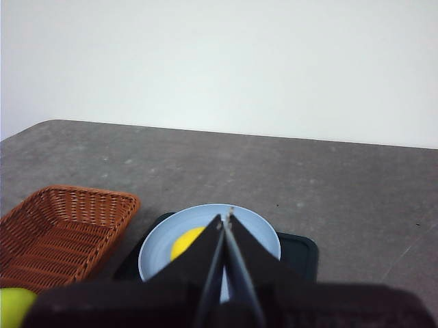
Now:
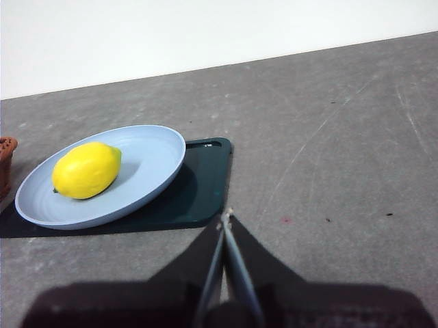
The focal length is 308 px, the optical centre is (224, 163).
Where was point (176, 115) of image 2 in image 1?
[264, 192]
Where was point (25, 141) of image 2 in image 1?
[132, 183]
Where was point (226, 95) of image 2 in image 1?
[312, 180]
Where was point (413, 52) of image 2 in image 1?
out of view
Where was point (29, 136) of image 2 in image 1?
[135, 177]
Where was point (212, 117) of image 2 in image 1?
[298, 205]
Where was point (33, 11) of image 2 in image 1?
[155, 61]
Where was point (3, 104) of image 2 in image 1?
[109, 129]
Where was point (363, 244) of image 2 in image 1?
out of view
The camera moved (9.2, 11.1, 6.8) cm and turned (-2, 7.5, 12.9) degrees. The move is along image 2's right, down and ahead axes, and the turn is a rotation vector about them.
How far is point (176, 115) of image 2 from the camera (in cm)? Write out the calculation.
Match in image 1: (264, 192)
Lens distortion: small
Without the rotation = (264, 192) rotated by (2, -7.5, -12.9) degrees = (228, 176)
Parallax in y = 176 − 115 = 61 px
Pixels from centre = 176 − 163 = 13 px
Depth = (focal length × move down − pixels from centre × move ahead) ÷ parallax = (308 × 11.1 − 13 × 6.8) ÷ 61 = (3418.8 − 88.4) ÷ 61 = 3330.4 ÷ 61 = 54.6 cm
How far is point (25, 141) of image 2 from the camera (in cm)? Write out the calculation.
Match in image 1: (132, 183)
Lens distortion: small
Without the rotation = (132, 183) rotated by (2, -7.5, -12.9) degrees = (93, 199)
Parallax in x = 93 − 25 = 68 px
Pixels from centre = 93 − 224 = -131 px
Depth = (focal length × move right − pixels from centre × move ahead) ÷ parallax = (308 × 9.2 − (-131) × 6.8) ÷ 68 = (2833.6 − (-890.8)) ÷ 68 = 3724.4 ÷ 68 = 54.8 cm
